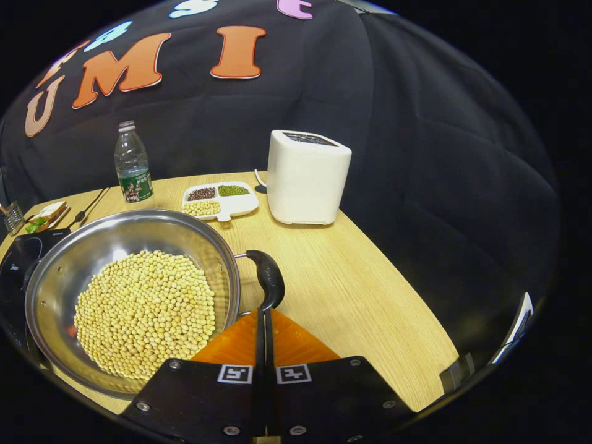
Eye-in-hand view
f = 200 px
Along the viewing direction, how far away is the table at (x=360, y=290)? 24.4 cm
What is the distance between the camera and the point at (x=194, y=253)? 22.7 cm
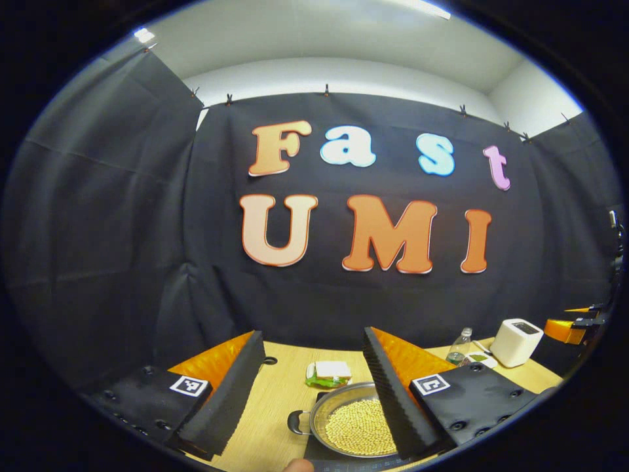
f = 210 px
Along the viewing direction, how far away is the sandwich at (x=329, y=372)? 47.8 cm
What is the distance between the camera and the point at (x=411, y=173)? 69.6 cm
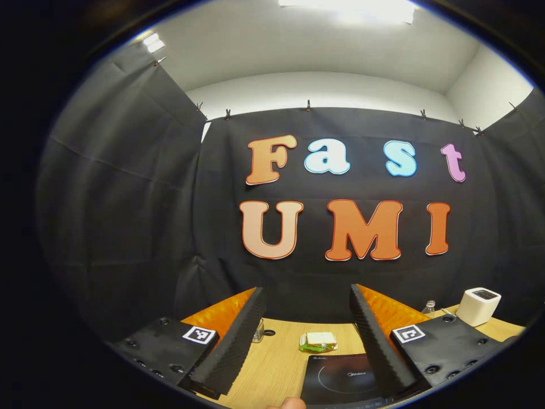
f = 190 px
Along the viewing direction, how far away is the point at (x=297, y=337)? 52.4 cm
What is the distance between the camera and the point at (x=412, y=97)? 146.4 cm
